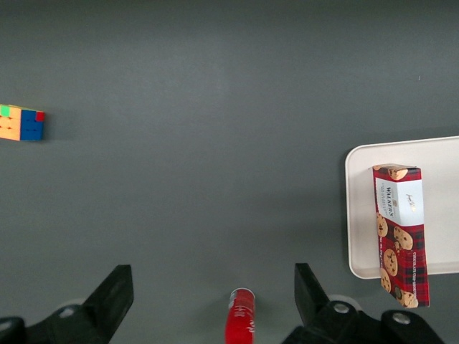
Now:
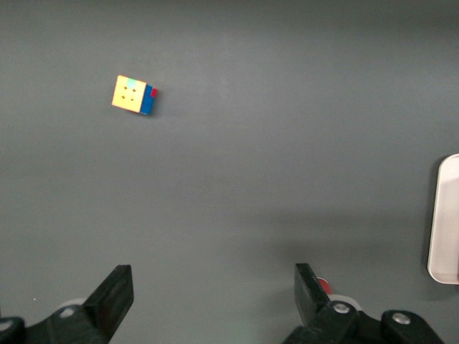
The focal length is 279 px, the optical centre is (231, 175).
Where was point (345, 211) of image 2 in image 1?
[256, 216]
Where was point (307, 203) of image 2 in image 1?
[216, 212]
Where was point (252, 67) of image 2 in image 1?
[138, 79]
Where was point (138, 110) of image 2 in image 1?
[18, 138]
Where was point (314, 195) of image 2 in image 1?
[222, 203]
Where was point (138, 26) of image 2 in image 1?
[13, 48]
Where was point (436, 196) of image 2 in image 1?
[346, 191]
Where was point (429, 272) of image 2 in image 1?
[351, 269]
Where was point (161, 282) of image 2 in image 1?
hidden
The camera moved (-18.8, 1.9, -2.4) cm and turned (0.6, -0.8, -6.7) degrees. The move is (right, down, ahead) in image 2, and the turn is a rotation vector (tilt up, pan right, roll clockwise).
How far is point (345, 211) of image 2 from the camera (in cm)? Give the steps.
Match in image 1: (256, 216)
Lens distortion: small
Corrected for the turn = (256, 216) rotated by (-0.6, 0.8, 6.7) degrees = (255, 222)
Parallax in x = 255 - 345 = -90 px
Pixels from centre = 255 - 231 = 24 px
Depth = (focal length * move right - pixels from centre * move ahead) / parallax = (279 * (-18.8) - 24 * (-2.4)) / (-90) = (-5245.2 - (-57.6)) / (-90) = -5187.6 / (-90) = 57.6 cm
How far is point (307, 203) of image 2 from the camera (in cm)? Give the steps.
Match in image 1: (216, 212)
Lens distortion: small
Corrected for the turn = (216, 212) rotated by (-0.6, 0.8, 6.7) degrees = (215, 213)
Parallax in x = 215 - 307 = -92 px
Pixels from centre = 215 - 231 = -16 px
Depth = (focal length * move right - pixels from centre * move ahead) / parallax = (279 * (-18.8) - (-16) * (-2.4)) / (-92) = (-5245.2 - 38.4) / (-92) = -5283.6 / (-92) = 57.4 cm
